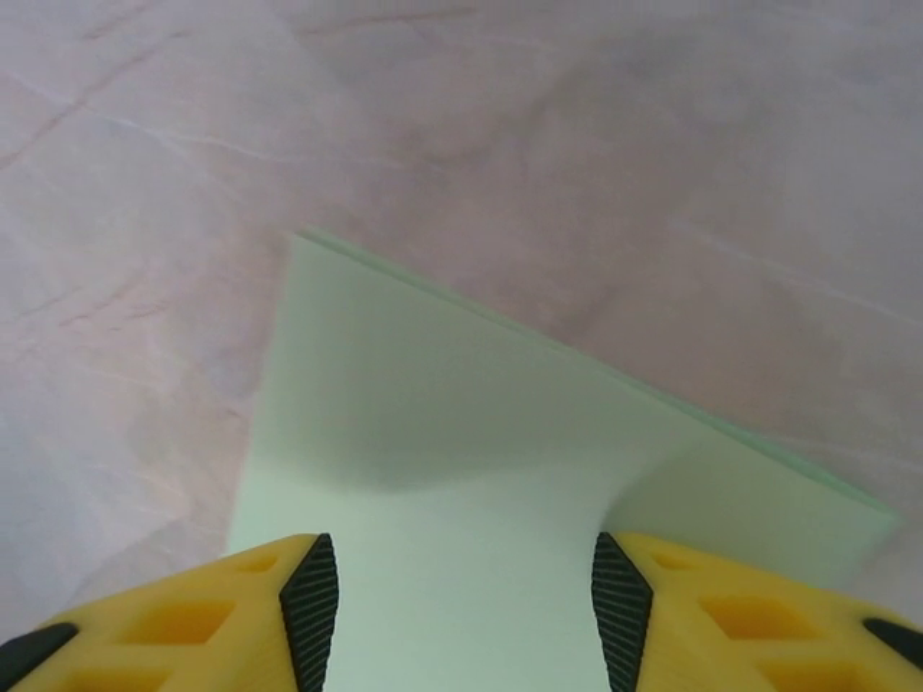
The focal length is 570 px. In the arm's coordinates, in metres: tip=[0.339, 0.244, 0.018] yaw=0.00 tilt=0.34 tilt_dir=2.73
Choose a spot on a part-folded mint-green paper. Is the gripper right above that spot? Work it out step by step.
Part-folded mint-green paper: pixel (463, 453)
Where the gripper would land: (477, 531)
Gap right in the image ≈ -0.002 m
Gap up in the image ≈ 0.015 m
Image right, in the arm's axes = (cos(yaw), sin(yaw)) = (cos(0.00), sin(0.00)) = (1.000, 0.000)
Image up, in the arm's axes = (-sin(yaw), cos(yaw)) = (0.000, 1.000)
Move = gap right * image right + gap up * image up = -0.002 * (1.000, 0.000) + 0.015 * (0.000, 1.000) = (-0.002, 0.015) m
Goal = tip + move = (0.339, 0.244) + (-0.002, 0.015) = (0.337, 0.259) m
Distance to move = sqrt((-0.002)^2 + 0.015^2) = 0.015 m
Lined up (within 0.02 m)? 0.015 < 0.02, so yes
